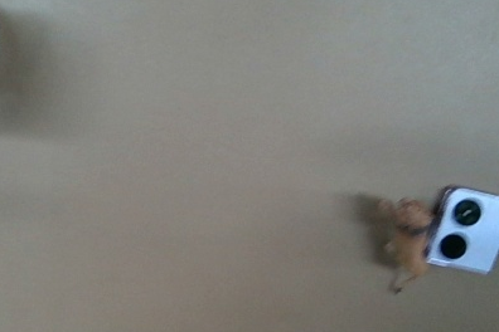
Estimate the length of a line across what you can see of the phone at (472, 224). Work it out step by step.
True size ≈ 8.6 cm
Edges: (462, 269), (480, 192)
Size in the image = √((480 − 462)² + (269 − 192)²) = 79 px
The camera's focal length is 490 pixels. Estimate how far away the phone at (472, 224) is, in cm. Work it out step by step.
Depth = focal length × true size / size in the image = 490 × 8.6 / 79 = 53.3 cm
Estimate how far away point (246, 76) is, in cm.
49.6
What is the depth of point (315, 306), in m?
0.569
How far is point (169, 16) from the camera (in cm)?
48.2
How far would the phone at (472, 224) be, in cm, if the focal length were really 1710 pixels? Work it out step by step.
Depth = focal length × true size / size in the image = 1710 × 8.6 / 79 = 186.2 cm
